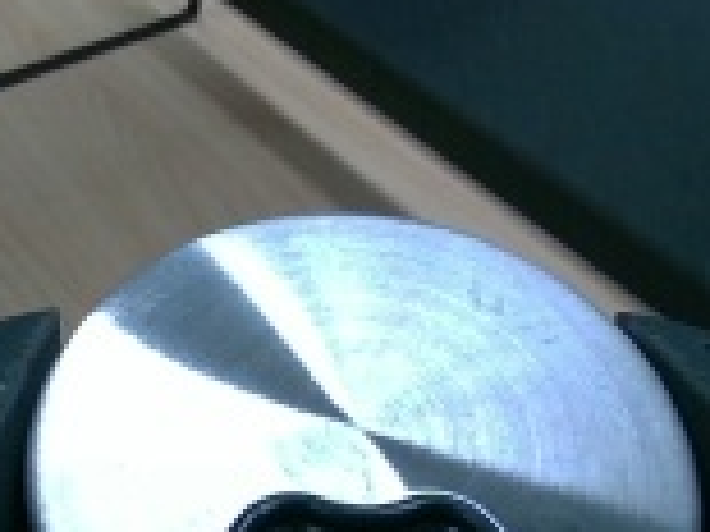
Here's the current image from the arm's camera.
<question>Which one's nearer, the point at (510, 346) or the point at (80, 52)? Use a full sentence.</question>
<answer>Of the two, the point at (510, 346) and the point at (80, 52), the one nearest the camera is the point at (510, 346).</answer>
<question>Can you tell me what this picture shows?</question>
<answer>A close-up of a round, shiny silver metal disc between two dark gripper fingers, with a light wood-look surface and a dark area blurred behind it.</answer>
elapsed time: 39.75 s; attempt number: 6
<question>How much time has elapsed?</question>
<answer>The elapsed time is 39.75 s.</answer>
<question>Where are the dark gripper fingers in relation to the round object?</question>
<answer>The dark fingers are on either side of the round metal object, one at the left and one at the right.</answer>
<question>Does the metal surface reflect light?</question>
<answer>Yes, the metal surface has bright reflections on it.</answer>
<question>Tell me the distance between the camera and the point at (48, 442). Use a full sentence.</question>
<answer>Looking through the camera, the point at (48, 442) is about 3.2 inches away.</answer>
<question>Give me the range from the camera to the point at (364, 456). Use a full sentence.</question>
<answer>The distance from the camera to the point at (364, 456) comes out to 3.3 inches.</answer>
